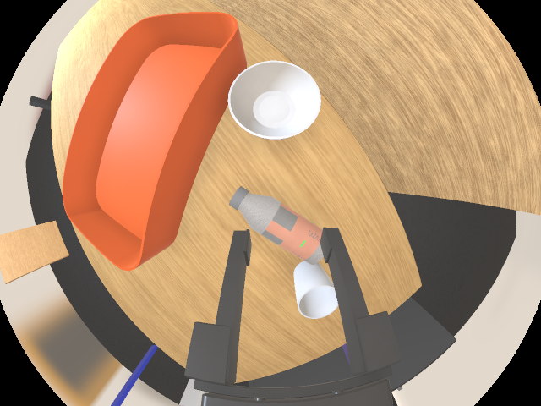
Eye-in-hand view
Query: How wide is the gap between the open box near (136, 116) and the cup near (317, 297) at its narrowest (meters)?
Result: 0.197
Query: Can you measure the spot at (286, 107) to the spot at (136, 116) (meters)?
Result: 0.277
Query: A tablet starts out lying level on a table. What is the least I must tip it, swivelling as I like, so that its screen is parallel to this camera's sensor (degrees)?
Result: 6
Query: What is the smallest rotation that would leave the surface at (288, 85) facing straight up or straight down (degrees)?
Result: 48
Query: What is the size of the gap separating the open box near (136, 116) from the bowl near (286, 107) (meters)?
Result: 0.011
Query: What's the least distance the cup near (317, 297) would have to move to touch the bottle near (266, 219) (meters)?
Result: 0.006
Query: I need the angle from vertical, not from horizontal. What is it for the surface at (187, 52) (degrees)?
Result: 90
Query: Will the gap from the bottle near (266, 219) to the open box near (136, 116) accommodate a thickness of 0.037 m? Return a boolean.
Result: True
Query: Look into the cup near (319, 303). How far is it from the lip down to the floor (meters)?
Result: 0.080
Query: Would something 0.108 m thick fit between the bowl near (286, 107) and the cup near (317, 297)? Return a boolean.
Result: True
